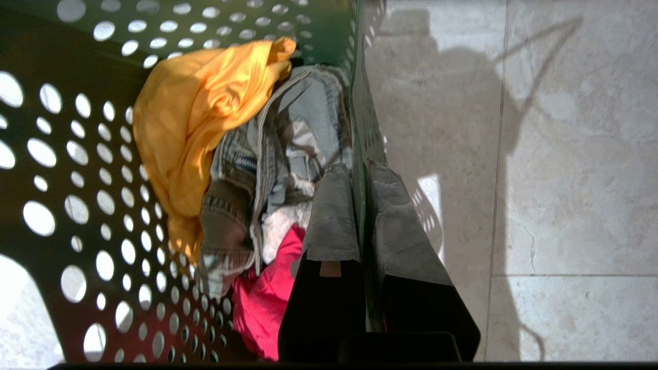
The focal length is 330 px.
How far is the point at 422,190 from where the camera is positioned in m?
0.482

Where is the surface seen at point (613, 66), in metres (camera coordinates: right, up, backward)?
(0.368, 0.150, -0.428)

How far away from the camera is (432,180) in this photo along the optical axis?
47.9 cm

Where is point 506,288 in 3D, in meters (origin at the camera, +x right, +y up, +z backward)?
(0.267, -0.161, -0.497)

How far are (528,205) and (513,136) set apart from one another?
0.101 metres

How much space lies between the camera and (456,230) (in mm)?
488

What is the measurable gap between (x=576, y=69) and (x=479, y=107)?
0.129 meters

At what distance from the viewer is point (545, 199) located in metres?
0.466

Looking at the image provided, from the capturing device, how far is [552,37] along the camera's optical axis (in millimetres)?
430

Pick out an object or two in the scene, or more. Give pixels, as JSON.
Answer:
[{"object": "clothes", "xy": [231, 164]}]

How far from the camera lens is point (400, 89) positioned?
18.22 inches

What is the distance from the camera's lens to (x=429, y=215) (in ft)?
1.601

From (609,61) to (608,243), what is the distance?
0.825 ft

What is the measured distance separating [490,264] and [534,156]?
169 mm

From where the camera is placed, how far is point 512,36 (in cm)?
43.5
